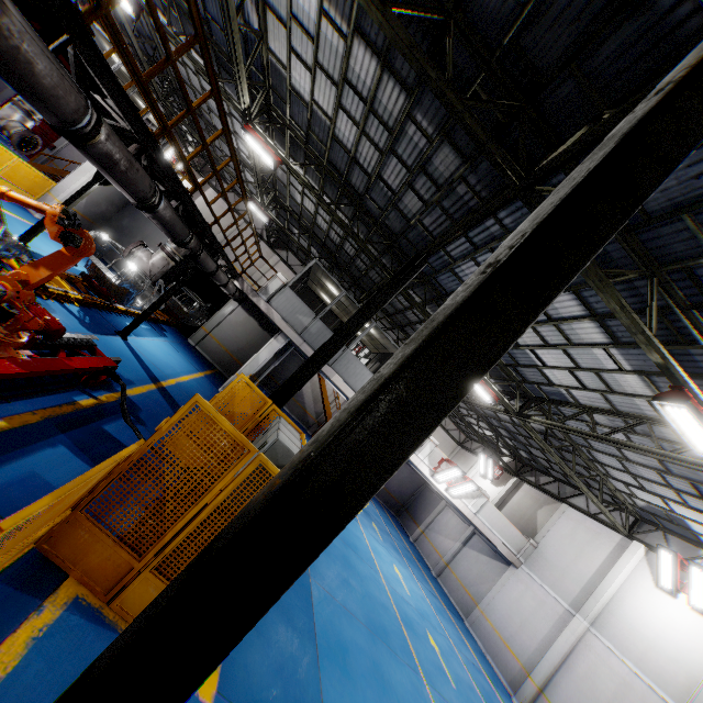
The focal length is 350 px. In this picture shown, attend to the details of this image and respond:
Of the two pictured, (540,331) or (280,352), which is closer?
(540,331)

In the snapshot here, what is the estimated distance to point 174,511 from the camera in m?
3.97

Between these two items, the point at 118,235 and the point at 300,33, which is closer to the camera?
the point at 300,33

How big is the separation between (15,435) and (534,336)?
12.3 m

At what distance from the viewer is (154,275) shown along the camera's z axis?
317 inches

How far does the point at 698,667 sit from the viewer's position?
11.0 meters

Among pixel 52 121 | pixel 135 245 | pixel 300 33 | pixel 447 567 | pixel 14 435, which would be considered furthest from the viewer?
pixel 447 567

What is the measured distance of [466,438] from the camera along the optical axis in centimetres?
3034

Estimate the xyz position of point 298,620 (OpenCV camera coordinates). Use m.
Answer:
(-0.98, 4.93, 6.45)

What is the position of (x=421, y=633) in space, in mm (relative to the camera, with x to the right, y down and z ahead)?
(2239, 9043, 11281)

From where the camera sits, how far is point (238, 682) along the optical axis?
4371mm

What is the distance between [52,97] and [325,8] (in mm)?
7089

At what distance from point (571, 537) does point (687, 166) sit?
17755mm

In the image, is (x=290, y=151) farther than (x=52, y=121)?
Yes

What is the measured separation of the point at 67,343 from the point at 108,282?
5695 mm

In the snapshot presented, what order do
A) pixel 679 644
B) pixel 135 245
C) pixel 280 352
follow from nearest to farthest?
pixel 135 245 → pixel 679 644 → pixel 280 352

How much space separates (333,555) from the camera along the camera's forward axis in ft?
34.6

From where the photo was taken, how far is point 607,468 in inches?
567

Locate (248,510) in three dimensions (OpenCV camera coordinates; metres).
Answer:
(-0.63, 0.97, 2.16)

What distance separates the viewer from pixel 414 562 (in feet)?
65.3

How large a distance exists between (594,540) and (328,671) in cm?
1576

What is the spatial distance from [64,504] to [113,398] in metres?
5.12

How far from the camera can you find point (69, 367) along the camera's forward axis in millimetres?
5785
